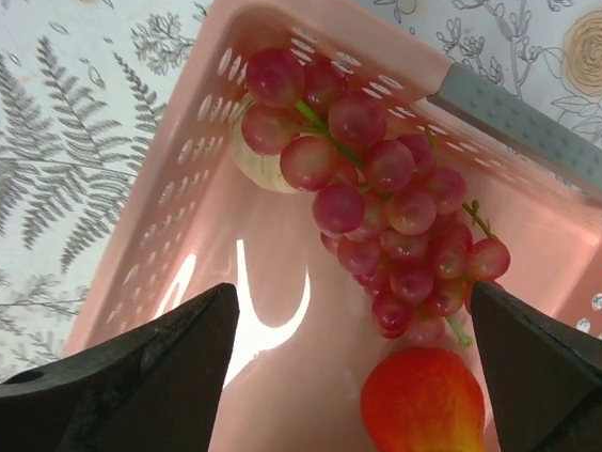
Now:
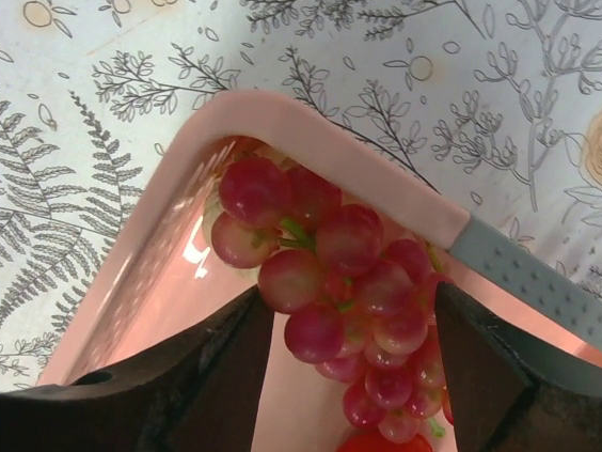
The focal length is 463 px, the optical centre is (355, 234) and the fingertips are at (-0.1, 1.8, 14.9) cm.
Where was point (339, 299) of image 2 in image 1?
[355, 183]
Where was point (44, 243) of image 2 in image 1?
[98, 191]
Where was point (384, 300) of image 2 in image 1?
[392, 172]
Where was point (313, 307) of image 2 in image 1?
[332, 184]
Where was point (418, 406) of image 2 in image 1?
[442, 303]
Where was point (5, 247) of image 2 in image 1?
[66, 198]
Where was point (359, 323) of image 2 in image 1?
[375, 209]
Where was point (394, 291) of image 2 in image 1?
[400, 162]
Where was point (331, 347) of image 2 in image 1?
[353, 219]
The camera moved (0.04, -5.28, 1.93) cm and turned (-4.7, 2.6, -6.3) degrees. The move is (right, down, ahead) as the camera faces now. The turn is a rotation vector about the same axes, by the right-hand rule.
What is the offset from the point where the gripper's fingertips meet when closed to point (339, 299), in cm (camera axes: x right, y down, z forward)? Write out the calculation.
Same point in image 1: (355, 183)
Lens distortion: small
Corrected for the turn = (355, 183) rotated by (4.7, -2.6, 6.3) degrees = (342, 143)
Shift in y = 143 − 299 = -156 px
Pixels from centre = 143 − 234 = -91 px
Depth = (focal length × move down − pixels from centre × move ahead) / shift = (463 × (-5.28) − (-91) × 1.93) / (-156) = (-2444.64 − (-175.63)) / (-156) = -2269.01 / (-156) = 14.5 cm
Right of the camera = (x − centre x) × depth / focal length = (339 − 355) × 14.5 / 463 = -0.5 cm
Down from the camera = (y − centre y) × depth / focal length = (299 − 234) × 14.5 / 463 = 2.0 cm
Offset = (right, down, depth) − fingertips = (-0.5, 2.0, 14.5) − (-0.1, 1.8, 14.9) = (-0.4, 0.2, -0.4) cm
Between the fingers? yes
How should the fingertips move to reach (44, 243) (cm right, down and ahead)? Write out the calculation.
Same point in image 1: (98, 191)
Lens distortion: small
Corrected for the turn = (98, 191) rotated by (4.7, -2.6, 6.3) degrees = (75, 120)
Shift in y = 120 − 243 = -123 px
Pixels from centre = 120 − 234 = -114 px
Depth = (focal length × move down − pixels from centre × move ahead) / shift = (463 × (-5.28) − (-114) × 1.93) / (-123) = (-2444.64 − (-220.02)) / (-123) = -2224.62 / (-123) = 18.1 cm
Right of the camera ≈ -12.4 cm
Down from the camera ≈ 0.3 cm
Offset = (right, down, depth) − fingertips = (-12.4, 0.3, 18.1) − (-0.1, 1.8, 14.9) = (-12.3, -1.5, 3.2) cm
Between the fingers? no
